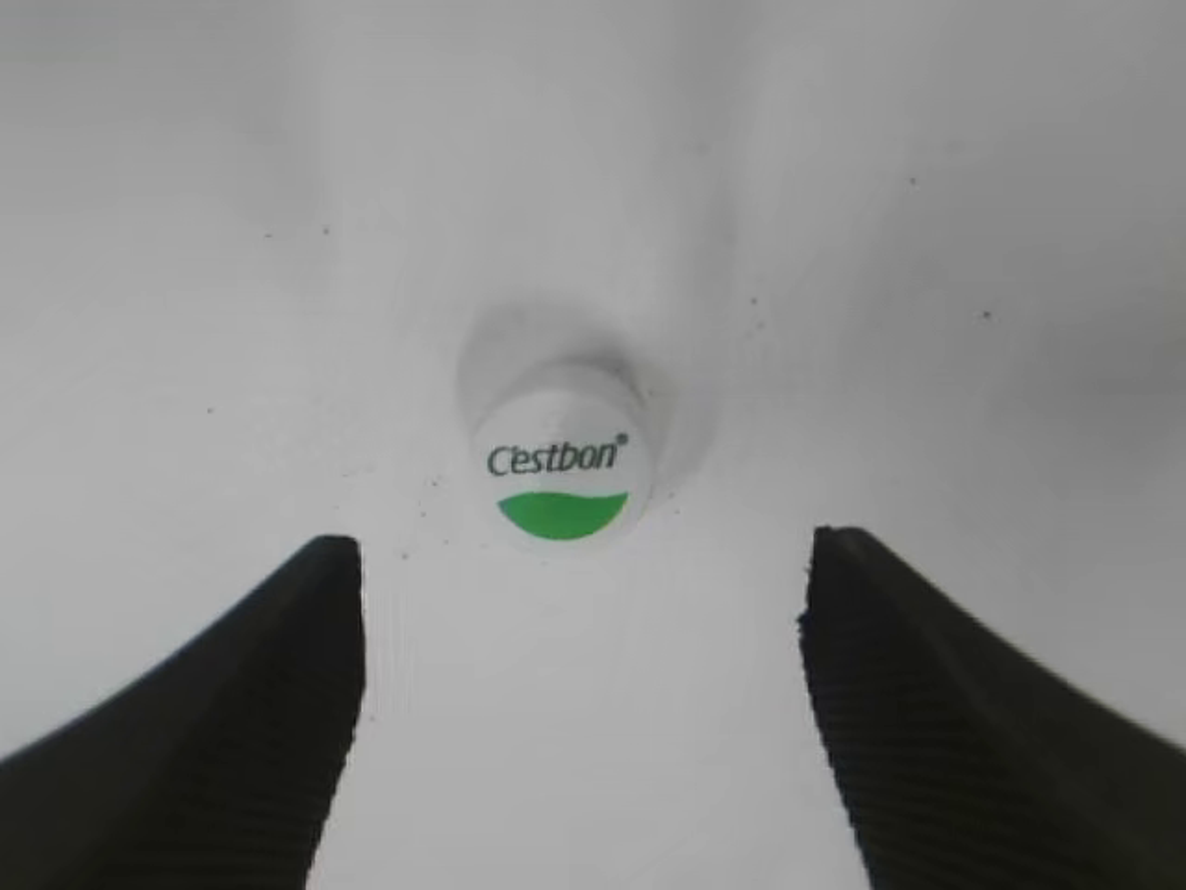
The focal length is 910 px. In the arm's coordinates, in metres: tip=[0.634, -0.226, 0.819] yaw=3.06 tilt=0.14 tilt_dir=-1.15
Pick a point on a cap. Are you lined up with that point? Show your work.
Cap: pixel (558, 470)
Going straight down, the gripper lands at: (593, 551)
Error right in the image ≈ -0.005 m
Error up in the image ≈ 0.013 m
Image right, in the arm's axes = (cos(yaw), sin(yaw)) = (cos(3.06), sin(3.06)) = (-0.997, 0.082)
Image up, in the arm's axes = (-sin(yaw), cos(yaw)) = (-0.082, -0.997)
Move = error right × image right + error up × image up = -0.005 × (-0.997, 0.082) + 0.013 × (-0.082, -0.997) = (0.004, -0.013) m
Goal = tip + move = (0.634, -0.226) + (0.004, -0.013) = (0.638, -0.239) m
Length of the move = √(0.004² + (-0.013)²) = 0.014 m
Lined up (within 0.02 m)? 0.014 < 0.02, so yes
